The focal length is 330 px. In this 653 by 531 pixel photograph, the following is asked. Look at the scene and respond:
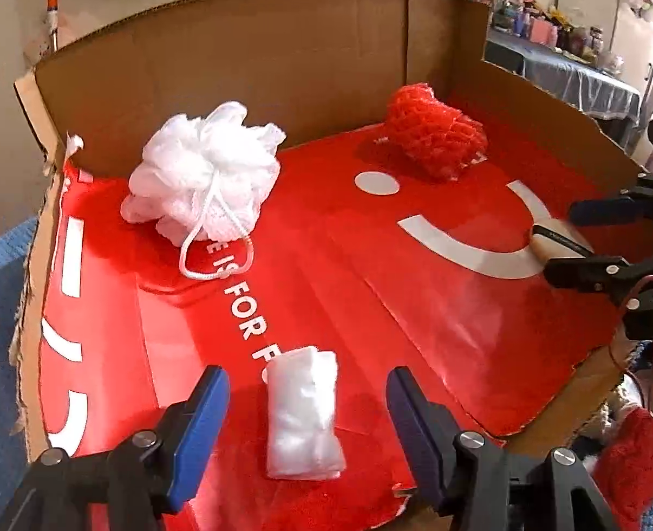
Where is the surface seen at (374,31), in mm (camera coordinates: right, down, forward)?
(42, -189, 220)

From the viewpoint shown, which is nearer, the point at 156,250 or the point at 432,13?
the point at 156,250

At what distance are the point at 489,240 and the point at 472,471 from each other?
0.530ft

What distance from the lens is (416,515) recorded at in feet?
0.266

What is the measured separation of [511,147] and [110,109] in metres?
0.318

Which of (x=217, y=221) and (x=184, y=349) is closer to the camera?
(x=184, y=349)

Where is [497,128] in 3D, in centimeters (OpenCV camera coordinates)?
(16.1, -13.0, 26.6)

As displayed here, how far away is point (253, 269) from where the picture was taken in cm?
17.8

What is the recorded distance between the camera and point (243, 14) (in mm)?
170

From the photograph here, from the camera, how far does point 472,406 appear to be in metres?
0.125

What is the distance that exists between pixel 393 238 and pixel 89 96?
0.214 meters

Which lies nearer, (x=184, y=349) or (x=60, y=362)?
(x=60, y=362)

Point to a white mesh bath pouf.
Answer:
(203, 175)

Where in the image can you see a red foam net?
[436, 132]

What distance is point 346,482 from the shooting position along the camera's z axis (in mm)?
106

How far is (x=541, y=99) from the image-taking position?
212 millimetres

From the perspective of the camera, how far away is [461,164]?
0.746 ft

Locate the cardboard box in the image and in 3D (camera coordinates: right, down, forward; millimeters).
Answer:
(255, 67), at (-47, -140, 202)

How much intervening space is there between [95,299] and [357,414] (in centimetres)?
13.2

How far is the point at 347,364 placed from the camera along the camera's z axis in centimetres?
14.2
